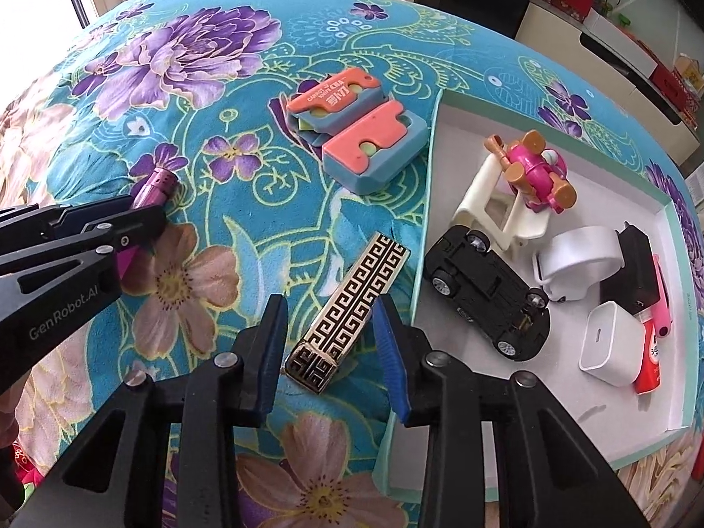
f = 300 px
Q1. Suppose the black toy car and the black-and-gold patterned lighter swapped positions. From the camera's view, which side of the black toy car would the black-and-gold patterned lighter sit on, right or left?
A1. Right.

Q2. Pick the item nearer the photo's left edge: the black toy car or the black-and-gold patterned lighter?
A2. The black-and-gold patterned lighter.

